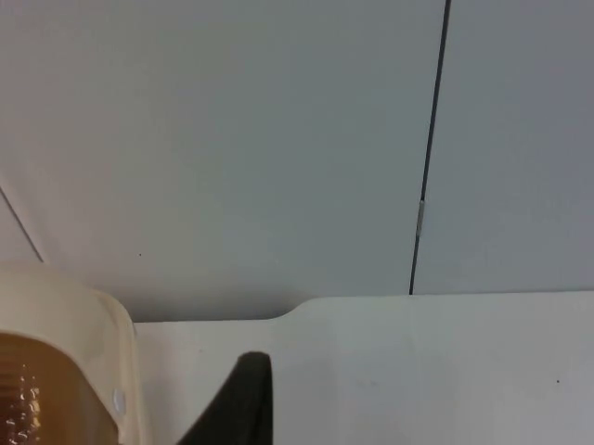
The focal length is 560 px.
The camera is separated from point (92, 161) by 52 centimetres.
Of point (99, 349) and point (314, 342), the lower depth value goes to point (99, 349).
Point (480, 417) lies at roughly 53 centimetres from the camera.
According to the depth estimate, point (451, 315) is 62 centimetres from the camera.
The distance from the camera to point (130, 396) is 42 centimetres.
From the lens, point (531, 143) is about 49 centimetres away.
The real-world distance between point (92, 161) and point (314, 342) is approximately 29 centimetres.
